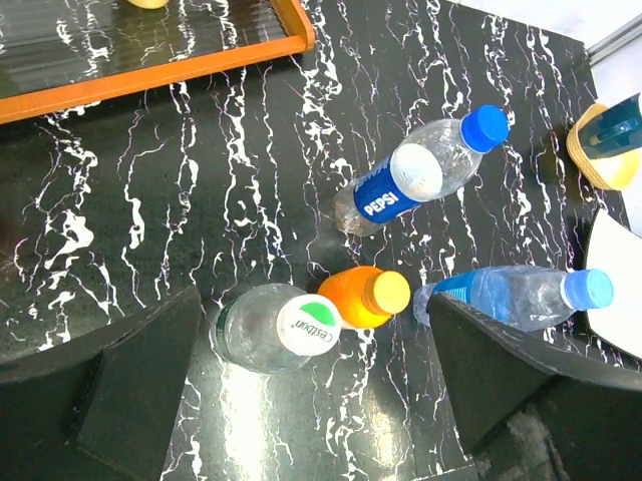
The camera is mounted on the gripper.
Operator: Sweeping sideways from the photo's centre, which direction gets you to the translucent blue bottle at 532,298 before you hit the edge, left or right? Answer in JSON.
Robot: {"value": "right"}
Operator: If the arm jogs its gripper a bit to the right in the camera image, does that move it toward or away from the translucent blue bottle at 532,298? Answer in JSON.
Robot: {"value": "toward"}
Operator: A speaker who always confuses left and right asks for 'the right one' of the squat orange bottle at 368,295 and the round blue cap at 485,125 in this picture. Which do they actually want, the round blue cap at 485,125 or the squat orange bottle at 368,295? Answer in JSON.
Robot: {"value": "the squat orange bottle"}
